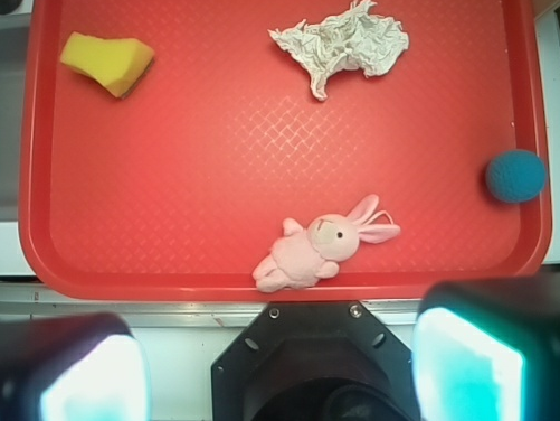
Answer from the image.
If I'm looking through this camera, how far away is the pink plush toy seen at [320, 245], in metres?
It's about 0.25 metres away.

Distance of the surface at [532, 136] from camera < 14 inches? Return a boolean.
True

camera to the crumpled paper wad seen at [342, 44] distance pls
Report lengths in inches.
Approximately 11 inches.

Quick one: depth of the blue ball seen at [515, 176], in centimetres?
Looks like 26 centimetres.

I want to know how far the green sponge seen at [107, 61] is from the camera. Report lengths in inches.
10 inches or so.

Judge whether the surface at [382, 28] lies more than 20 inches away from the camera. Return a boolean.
False

